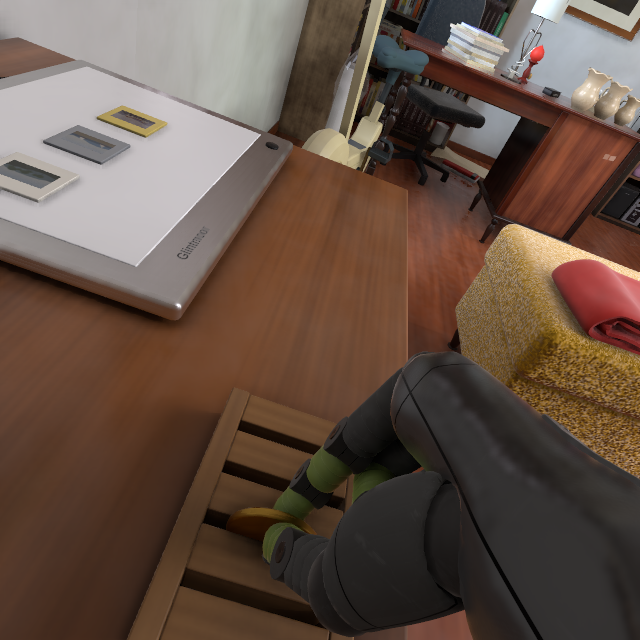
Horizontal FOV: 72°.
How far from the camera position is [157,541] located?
0.194 m

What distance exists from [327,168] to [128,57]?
59.4 cm

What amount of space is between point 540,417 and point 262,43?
2.091m

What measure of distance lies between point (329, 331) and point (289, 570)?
0.211m

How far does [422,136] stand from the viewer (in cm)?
300.0

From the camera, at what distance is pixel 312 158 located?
1.939ft

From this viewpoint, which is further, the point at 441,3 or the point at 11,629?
the point at 441,3

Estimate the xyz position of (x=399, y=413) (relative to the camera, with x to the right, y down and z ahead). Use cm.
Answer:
(2.3, 2.7, 12.5)

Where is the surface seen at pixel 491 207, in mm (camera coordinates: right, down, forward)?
(974, -639, 2484)

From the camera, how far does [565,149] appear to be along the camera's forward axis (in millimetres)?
2185

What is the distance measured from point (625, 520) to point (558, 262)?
1.392 meters

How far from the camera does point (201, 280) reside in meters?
0.308

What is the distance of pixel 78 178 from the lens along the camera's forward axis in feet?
1.118

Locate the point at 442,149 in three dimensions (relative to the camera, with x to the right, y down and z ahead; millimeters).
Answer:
(1006, -1400, 3592)

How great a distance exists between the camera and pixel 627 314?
0.954 metres

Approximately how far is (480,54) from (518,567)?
2.359m

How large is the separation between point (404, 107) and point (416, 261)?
1952mm

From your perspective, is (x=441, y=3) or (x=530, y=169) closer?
(x=530, y=169)

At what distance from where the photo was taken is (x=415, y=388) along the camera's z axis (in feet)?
0.409

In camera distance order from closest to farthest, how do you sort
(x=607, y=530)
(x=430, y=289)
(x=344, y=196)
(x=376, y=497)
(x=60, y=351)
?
(x=607, y=530), (x=376, y=497), (x=60, y=351), (x=344, y=196), (x=430, y=289)

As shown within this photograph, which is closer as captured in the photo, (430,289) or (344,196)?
(344,196)

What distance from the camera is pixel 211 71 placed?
4.453 ft

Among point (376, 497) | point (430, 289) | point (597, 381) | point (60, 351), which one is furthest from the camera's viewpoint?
point (430, 289)
